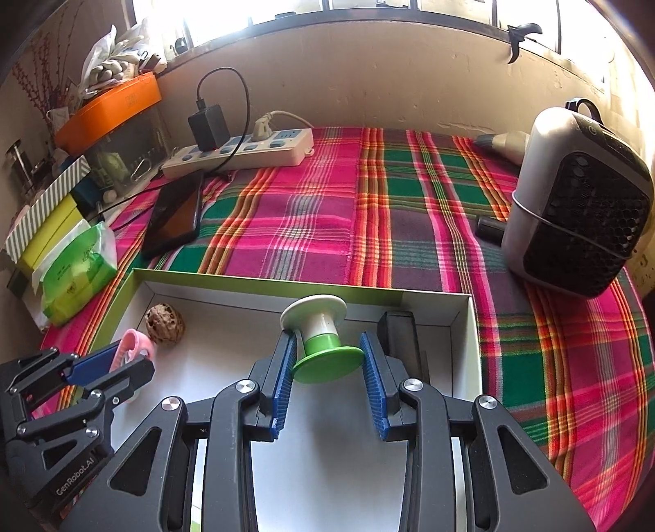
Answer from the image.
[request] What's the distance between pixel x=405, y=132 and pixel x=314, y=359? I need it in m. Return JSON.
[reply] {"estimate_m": 0.375}
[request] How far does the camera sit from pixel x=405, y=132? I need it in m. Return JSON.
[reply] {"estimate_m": 0.337}
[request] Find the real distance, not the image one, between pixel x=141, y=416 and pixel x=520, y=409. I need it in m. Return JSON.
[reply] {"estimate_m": 0.248}
